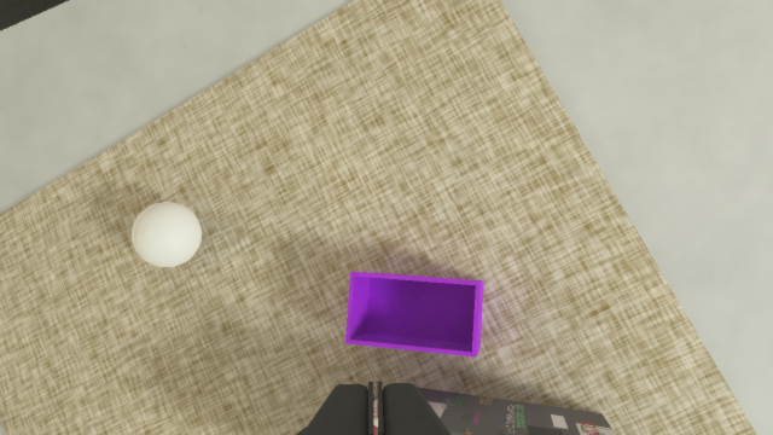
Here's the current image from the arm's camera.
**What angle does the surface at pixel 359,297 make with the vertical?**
0 degrees

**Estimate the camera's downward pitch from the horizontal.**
76 degrees

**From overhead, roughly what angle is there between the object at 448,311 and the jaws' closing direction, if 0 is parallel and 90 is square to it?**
5 degrees

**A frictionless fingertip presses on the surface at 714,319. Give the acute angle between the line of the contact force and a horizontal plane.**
90 degrees

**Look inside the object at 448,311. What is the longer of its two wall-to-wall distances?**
6.4cm

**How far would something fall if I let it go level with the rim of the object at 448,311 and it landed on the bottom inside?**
3.5cm

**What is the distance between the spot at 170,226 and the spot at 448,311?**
16.7cm

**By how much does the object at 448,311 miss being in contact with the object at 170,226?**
10.3cm

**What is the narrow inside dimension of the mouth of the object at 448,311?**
3.3cm

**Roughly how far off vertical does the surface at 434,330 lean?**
90 degrees

